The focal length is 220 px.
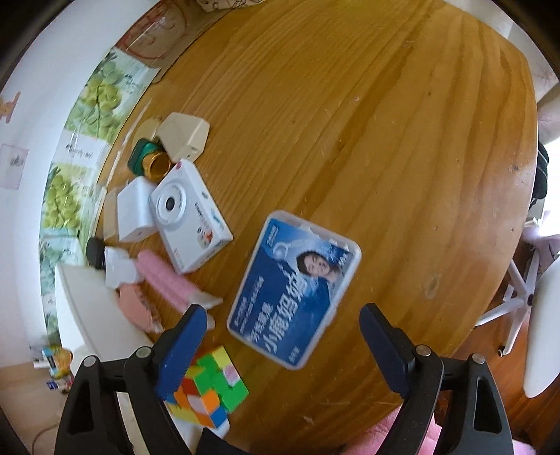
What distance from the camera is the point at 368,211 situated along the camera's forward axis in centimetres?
13.8

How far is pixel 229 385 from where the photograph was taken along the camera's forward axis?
154 millimetres

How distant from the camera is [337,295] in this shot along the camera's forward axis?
0.372 ft

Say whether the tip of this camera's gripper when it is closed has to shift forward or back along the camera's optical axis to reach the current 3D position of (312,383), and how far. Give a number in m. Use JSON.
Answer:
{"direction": "forward", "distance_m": 0.022}

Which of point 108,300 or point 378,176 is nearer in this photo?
point 378,176

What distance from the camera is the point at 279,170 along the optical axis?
158 mm

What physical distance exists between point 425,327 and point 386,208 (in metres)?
0.091

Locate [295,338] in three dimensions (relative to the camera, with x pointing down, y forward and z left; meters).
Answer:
(0.054, 0.120, -0.008)

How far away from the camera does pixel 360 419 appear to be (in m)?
0.137

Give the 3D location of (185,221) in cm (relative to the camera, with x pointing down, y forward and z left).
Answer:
(-2.1, 16.2, 7.9)

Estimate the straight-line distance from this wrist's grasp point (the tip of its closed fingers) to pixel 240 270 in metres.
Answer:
0.056

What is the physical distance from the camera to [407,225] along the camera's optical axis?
0.129 m

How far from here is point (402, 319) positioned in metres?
0.130

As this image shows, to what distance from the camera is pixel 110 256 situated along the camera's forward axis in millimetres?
211

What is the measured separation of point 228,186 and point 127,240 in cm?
13.6

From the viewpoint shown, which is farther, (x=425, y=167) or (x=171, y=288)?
(x=171, y=288)

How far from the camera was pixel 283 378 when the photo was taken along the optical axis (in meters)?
0.159

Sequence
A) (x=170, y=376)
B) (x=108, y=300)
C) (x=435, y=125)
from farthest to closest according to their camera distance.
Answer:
1. (x=108, y=300)
2. (x=435, y=125)
3. (x=170, y=376)

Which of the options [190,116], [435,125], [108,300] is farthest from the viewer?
[108,300]

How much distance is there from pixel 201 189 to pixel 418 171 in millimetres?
170

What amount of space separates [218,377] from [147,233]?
16.0 centimetres

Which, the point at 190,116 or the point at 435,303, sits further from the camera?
the point at 190,116

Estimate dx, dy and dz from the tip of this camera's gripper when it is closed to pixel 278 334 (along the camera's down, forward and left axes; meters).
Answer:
(0.016, -0.006, 0.004)

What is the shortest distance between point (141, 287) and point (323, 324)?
8.43 inches

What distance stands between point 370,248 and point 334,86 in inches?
5.38

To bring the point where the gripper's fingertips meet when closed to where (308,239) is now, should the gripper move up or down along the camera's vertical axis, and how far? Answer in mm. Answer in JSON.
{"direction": "up", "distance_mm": 41}

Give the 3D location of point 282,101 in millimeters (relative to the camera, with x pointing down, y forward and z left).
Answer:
(-126, 157, 1)
